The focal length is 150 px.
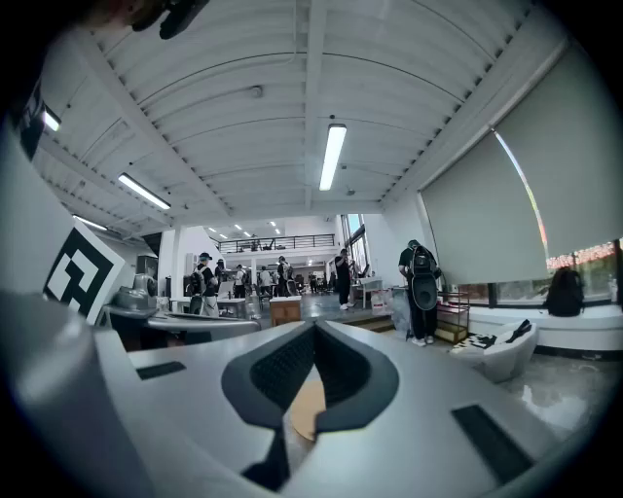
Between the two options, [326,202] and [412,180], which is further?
[326,202]

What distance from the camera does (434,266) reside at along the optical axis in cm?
166.1

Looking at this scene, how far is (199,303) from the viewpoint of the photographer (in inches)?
79.89

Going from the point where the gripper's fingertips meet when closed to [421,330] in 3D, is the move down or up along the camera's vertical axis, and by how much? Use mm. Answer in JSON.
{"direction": "down", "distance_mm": 1061}

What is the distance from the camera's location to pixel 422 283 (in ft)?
5.299

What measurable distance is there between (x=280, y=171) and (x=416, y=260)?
7.806 feet

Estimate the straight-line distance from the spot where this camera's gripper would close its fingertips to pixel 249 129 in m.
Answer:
2.046

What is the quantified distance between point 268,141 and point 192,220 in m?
2.803

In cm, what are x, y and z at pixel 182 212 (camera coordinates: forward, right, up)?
(269.1, -313.5, 85.4)

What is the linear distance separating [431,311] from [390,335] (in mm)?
827

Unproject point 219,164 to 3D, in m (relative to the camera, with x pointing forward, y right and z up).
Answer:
(1.747, -1.409, 1.235)

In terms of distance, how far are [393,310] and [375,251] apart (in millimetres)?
1969

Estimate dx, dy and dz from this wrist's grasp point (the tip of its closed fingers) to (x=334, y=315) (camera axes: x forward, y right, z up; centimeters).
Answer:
(287.9, 42.1, -140.3)

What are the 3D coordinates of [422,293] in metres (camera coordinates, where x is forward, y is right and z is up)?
(1.567, 1.368, -0.569)

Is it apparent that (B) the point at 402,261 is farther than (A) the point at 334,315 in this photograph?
No

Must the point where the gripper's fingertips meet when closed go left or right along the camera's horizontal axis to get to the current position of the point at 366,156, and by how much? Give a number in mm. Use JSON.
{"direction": "right", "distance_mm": 782}

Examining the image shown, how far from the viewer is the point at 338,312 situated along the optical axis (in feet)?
10.332

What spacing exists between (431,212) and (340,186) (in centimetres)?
174.8

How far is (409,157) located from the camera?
1896 millimetres

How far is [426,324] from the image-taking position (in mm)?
1592

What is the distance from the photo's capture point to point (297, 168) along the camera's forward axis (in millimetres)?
2120

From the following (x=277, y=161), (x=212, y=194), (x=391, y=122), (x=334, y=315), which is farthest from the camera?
(x=334, y=315)

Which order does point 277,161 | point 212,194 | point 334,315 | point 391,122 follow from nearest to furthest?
point 391,122
point 277,161
point 212,194
point 334,315

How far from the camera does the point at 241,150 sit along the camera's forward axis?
1.607 metres

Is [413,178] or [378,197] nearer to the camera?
[413,178]

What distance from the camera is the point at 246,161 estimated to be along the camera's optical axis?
182.0 centimetres

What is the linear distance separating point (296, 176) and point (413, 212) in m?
2.221
